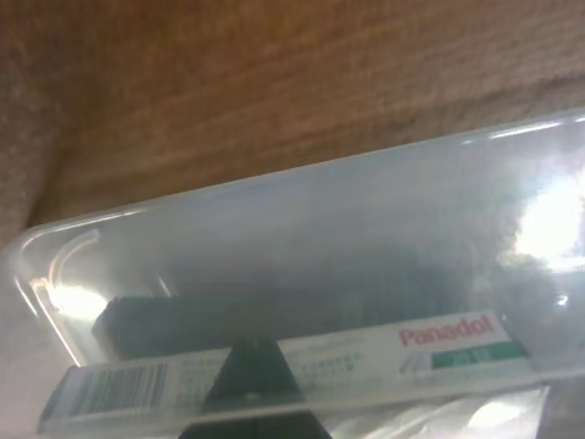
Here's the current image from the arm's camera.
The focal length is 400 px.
**What's the camera depth reading for the spot at (180,93)? Answer in cm. Just the number.**
8.8

**distance camera the spot at (356,174)
Answer in cm. Just the number.**
10.0

**What distance is the spot at (451,29) from the camera at? Answer in cm. Just the number.**
8.4

